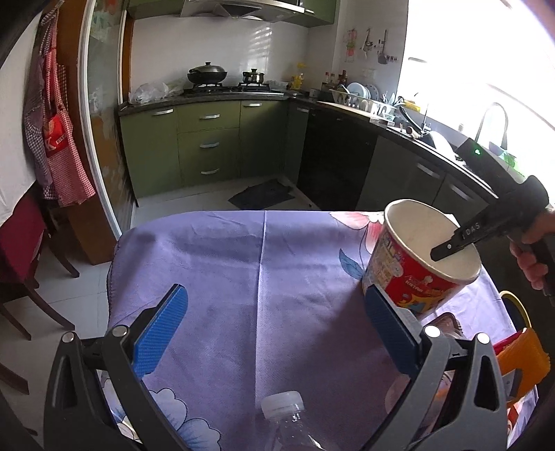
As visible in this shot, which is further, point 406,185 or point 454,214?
point 406,185

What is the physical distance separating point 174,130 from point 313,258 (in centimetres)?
141.0

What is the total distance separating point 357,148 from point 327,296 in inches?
40.63

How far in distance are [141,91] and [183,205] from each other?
3.255ft

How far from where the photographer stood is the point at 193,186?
5.081ft

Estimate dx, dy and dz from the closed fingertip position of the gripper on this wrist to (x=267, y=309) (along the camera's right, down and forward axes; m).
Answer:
(-0.008, 0.053, 0.087)

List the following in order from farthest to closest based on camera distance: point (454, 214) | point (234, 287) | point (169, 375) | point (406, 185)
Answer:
1. point (406, 185)
2. point (454, 214)
3. point (234, 287)
4. point (169, 375)

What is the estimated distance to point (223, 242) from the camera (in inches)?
10.61

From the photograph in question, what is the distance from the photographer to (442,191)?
26.42 inches

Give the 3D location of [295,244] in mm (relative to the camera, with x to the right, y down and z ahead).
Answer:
(26, 23, 288)

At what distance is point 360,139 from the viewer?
1011mm

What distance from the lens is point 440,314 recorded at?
8.44 inches

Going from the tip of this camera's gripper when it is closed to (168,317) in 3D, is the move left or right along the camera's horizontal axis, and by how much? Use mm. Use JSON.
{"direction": "left", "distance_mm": 51}

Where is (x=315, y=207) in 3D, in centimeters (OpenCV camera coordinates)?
(29.1, -14.5, 156.2)

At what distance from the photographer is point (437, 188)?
0.693 metres

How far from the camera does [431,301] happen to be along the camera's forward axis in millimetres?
152

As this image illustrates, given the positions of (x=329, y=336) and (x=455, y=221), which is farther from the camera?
(x=455, y=221)

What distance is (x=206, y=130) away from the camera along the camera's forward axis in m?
1.349

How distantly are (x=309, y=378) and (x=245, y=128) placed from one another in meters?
1.594

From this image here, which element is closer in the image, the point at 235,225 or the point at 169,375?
the point at 169,375

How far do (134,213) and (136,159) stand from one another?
39.1cm

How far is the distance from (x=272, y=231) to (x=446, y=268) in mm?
228

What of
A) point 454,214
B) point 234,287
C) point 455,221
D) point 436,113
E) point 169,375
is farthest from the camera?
point 436,113

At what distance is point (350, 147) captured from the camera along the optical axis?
1090 mm

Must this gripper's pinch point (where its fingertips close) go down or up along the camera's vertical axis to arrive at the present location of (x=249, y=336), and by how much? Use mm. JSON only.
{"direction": "down", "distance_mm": 73}

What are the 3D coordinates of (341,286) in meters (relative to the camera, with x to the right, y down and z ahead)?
(0.081, 0.073, 0.250)

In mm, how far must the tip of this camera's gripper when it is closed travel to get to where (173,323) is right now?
66
